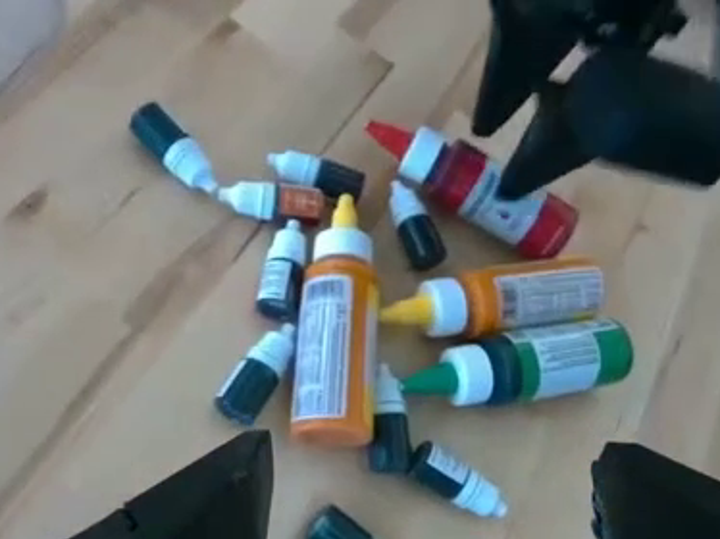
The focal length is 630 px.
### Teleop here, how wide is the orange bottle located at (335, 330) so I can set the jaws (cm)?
3.2 cm

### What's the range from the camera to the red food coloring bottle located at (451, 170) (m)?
0.300 m

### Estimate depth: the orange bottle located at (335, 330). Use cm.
25.5 cm

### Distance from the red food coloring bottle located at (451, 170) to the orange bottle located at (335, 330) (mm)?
104 mm

